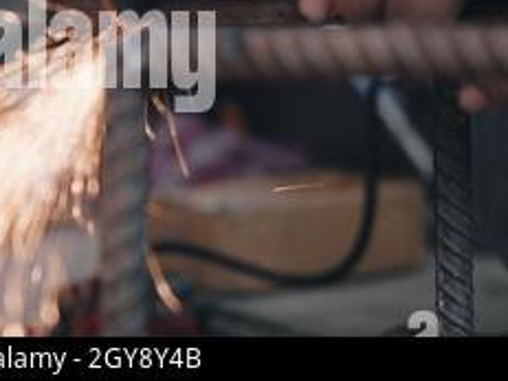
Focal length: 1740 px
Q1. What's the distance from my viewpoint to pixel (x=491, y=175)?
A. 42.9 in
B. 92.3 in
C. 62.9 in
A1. A.

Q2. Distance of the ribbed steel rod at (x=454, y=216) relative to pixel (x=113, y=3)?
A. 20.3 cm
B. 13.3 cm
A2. A.

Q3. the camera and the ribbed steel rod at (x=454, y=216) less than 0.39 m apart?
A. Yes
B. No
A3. B.

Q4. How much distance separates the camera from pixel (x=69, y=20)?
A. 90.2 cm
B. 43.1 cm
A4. A.

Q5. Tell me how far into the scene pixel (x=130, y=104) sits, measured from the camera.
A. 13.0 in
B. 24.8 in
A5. B.

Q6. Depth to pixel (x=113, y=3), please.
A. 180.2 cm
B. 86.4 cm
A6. B.

